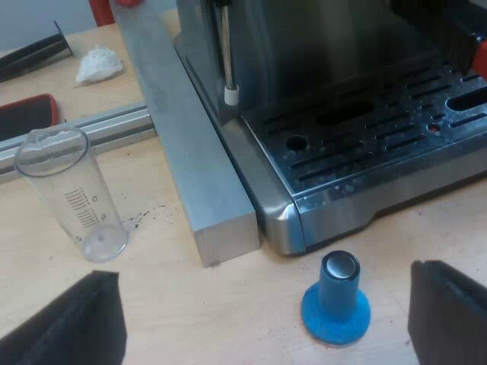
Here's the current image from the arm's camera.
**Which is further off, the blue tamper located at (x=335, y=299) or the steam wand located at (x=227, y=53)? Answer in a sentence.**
Between the steam wand located at (x=227, y=53) and the blue tamper located at (x=335, y=299), the one that lies farther from the camera is the steam wand.

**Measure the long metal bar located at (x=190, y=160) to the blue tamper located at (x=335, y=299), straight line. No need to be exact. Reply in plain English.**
Straight-line distance, the long metal bar located at (x=190, y=160) to the blue tamper located at (x=335, y=299): 171 mm.

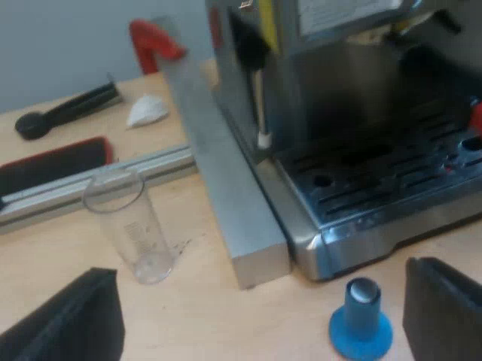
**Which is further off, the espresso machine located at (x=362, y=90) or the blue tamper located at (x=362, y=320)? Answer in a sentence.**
Between the blue tamper located at (x=362, y=320) and the espresso machine located at (x=362, y=90), the one that lies farther from the camera is the espresso machine.

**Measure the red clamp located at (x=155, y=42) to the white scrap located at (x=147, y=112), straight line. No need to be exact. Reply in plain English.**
Straight-line distance, the red clamp located at (x=155, y=42) to the white scrap located at (x=147, y=112): 119 mm.

